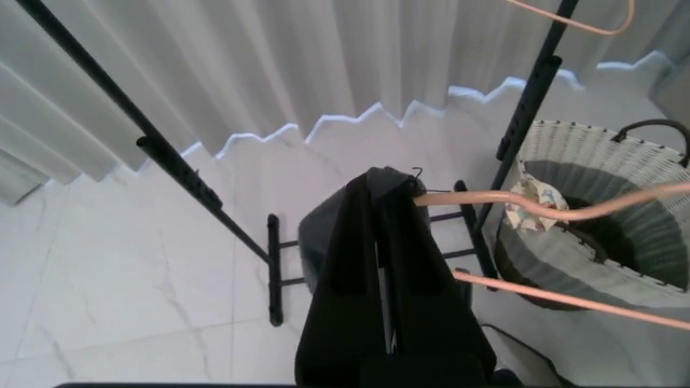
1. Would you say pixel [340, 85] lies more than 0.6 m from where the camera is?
Yes.
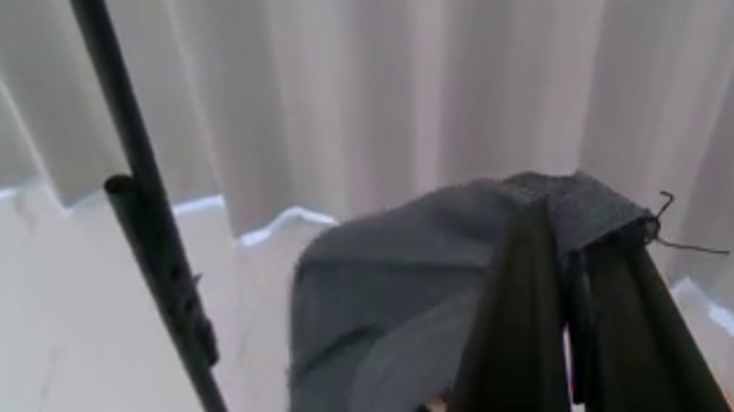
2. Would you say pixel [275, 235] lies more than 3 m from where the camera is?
No.
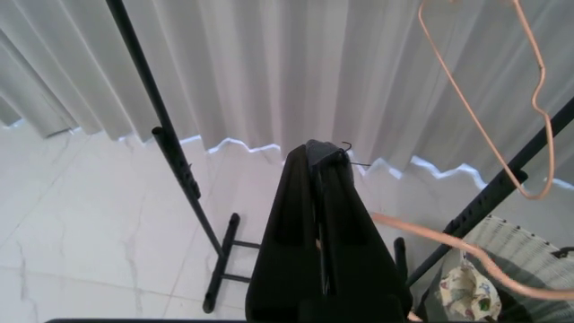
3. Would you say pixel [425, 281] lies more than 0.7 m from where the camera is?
Yes.
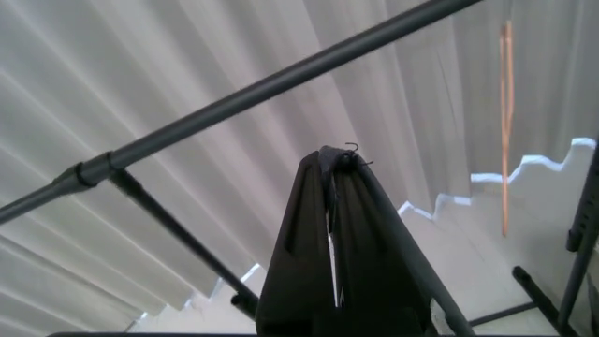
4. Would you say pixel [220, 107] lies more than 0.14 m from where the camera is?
Yes.
